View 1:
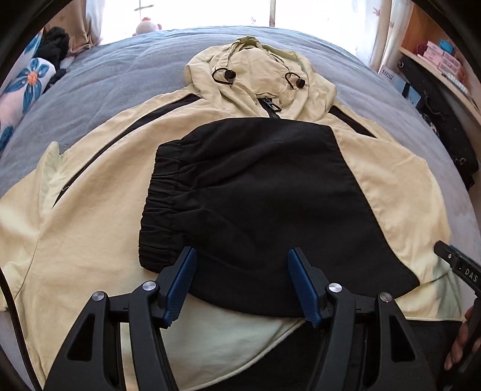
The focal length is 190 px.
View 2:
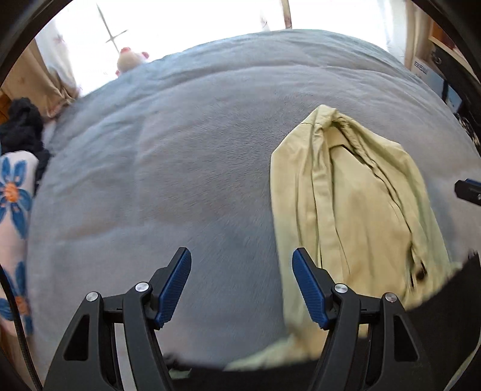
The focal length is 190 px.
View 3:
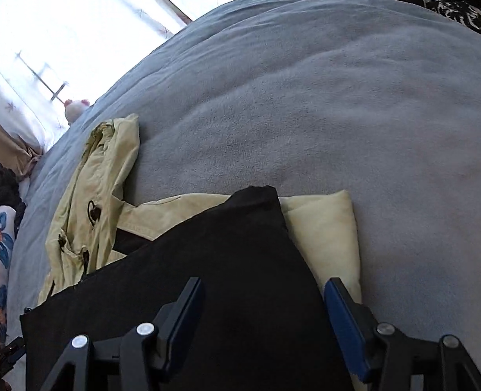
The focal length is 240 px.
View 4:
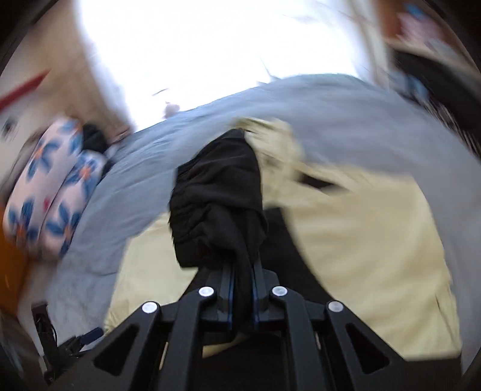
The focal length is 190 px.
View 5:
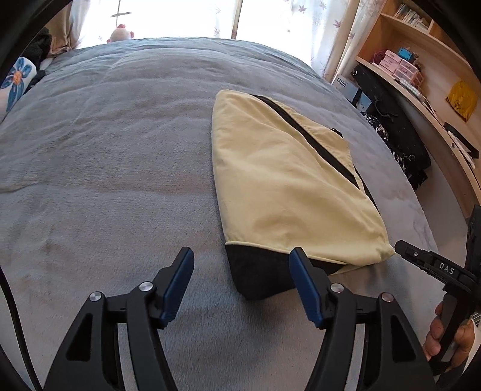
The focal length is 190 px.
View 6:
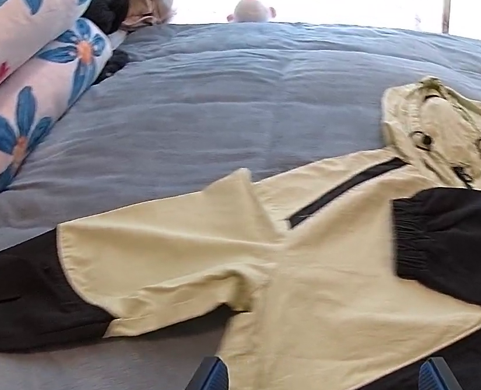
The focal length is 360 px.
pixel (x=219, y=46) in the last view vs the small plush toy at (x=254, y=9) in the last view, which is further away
The small plush toy at (x=254, y=9) in the last view
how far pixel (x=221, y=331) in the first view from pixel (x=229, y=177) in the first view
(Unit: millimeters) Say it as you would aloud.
One hundred nine millimetres
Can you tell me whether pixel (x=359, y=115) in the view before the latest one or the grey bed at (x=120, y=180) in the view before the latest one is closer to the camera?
The grey bed at (x=120, y=180) in the view before the latest one
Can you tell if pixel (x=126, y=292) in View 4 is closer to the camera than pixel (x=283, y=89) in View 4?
Yes
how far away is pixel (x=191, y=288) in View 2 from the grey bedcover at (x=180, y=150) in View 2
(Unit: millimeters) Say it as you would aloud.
One hundred eighty-six millimetres
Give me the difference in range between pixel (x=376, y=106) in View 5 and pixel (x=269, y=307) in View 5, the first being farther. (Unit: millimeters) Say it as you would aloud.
Five hundred sixty millimetres
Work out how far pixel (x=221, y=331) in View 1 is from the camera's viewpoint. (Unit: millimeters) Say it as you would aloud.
Ninety-two millimetres
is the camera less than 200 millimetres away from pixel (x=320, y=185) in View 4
No
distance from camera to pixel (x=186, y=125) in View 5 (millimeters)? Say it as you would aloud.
Two hundred ninety millimetres
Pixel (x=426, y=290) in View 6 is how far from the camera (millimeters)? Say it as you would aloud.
Three hundred millimetres
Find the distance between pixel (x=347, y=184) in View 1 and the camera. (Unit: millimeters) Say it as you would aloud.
One hundred fifty-one millimetres
